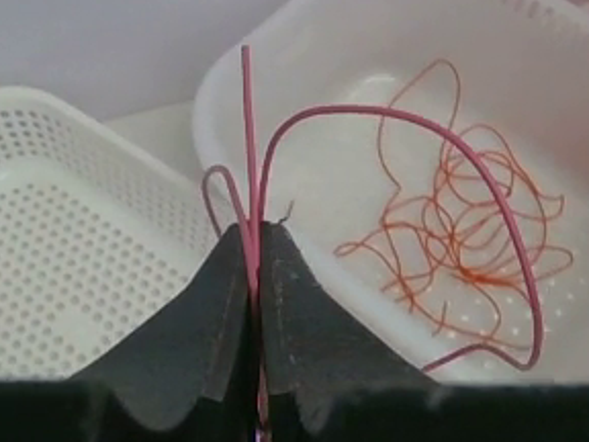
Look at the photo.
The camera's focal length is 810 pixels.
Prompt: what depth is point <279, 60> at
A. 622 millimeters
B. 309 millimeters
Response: A.

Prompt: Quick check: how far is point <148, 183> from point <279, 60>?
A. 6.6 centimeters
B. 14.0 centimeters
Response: B.

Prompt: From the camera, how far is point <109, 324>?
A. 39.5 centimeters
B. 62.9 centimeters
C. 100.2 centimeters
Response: B.

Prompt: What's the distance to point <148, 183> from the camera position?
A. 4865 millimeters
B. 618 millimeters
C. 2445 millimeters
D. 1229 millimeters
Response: B.

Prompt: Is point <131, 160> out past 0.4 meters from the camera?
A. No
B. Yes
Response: B.

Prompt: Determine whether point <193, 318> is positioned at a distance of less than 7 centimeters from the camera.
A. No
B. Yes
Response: A.

